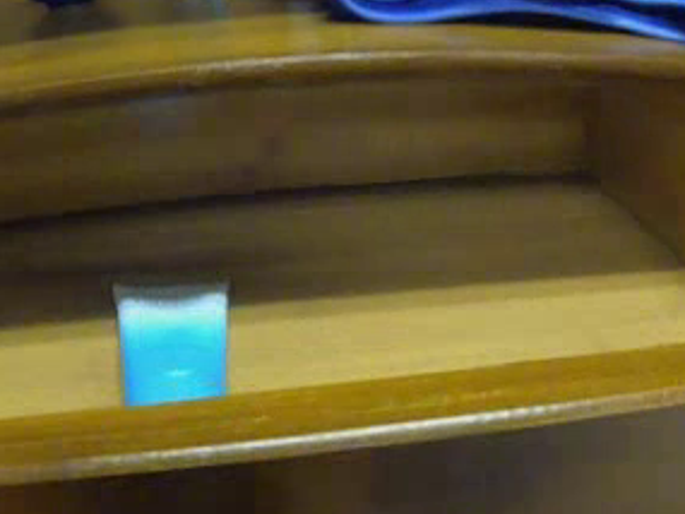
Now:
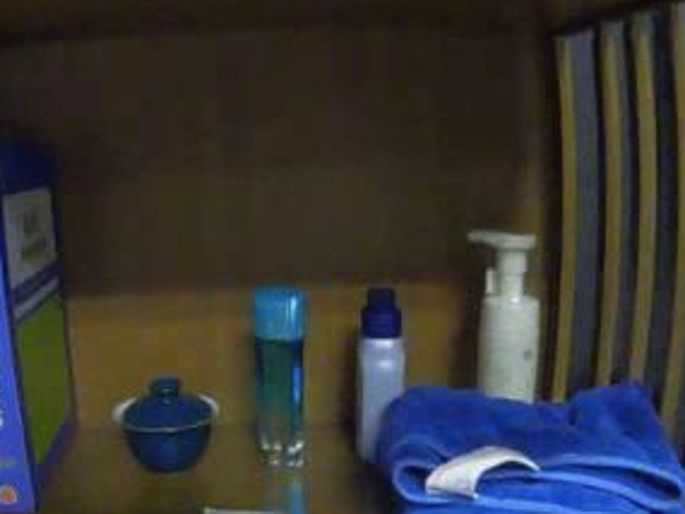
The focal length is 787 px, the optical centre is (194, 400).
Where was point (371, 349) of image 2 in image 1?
out of view
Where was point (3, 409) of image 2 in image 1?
out of view
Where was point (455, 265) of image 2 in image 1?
out of view
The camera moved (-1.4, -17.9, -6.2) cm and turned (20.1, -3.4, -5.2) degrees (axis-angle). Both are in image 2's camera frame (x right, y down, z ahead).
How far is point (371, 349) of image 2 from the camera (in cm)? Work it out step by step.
Match in image 1: out of view, so can't triangulate
Depth ≈ 53.9 cm
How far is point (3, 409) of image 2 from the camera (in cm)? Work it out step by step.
Match in image 1: out of view, so can't triangulate
Depth ≈ 50.1 cm
